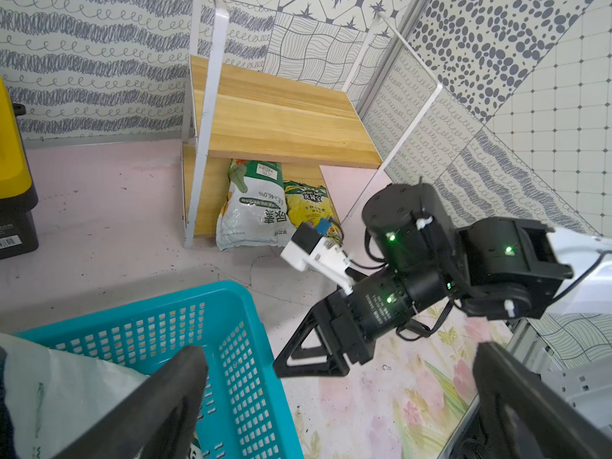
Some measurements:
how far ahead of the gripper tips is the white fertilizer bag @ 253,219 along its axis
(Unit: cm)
roughly 34.9 centimeters
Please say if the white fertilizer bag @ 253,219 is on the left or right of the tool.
left
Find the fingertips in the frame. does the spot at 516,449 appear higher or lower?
lower
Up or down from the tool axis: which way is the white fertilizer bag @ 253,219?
down
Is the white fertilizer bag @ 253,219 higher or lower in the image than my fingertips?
higher
